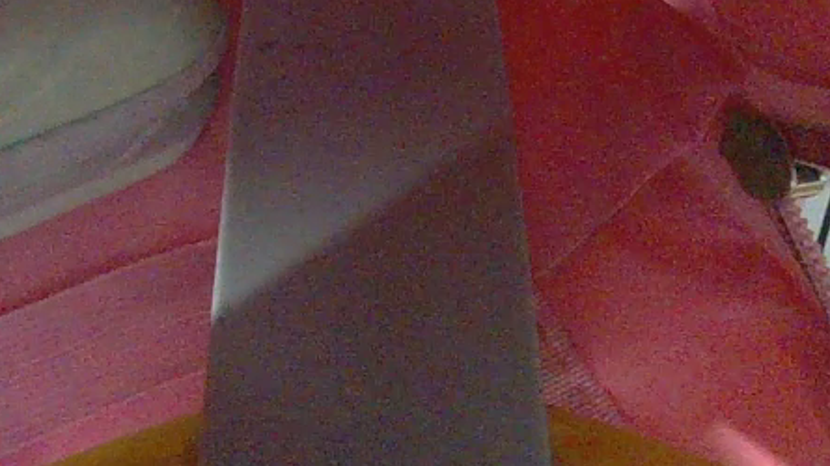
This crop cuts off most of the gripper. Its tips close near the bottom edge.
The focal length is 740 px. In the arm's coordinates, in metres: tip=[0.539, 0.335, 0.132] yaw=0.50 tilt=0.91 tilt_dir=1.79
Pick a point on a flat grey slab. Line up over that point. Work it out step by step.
Flat grey slab: at (372, 185)
Where the gripper would land: (368, 443)
Gap right in the image ≈ -0.005 m
Gap up in the image ≈ 0.028 m
Image right, in the arm's axes = (cos(yaw), sin(yaw)) = (cos(0.50), sin(0.50)) = (0.878, 0.479)
Image up, in the arm's axes = (-sin(yaw), cos(yaw)) = (-0.479, 0.878)
Move = gap right × image right + gap up × image up = -0.005 × (0.878, 0.479) + 0.028 × (-0.479, 0.878) = (-0.018, 0.022) m
Target = tip + move = (0.539, 0.335) + (-0.018, 0.022) = (0.521, 0.357) m
Length of the move = √((-0.018)² + 0.022²) = 0.028 m
Lined up before moving (within 0.02 m)? 0.028 ≥ 0.02, so no
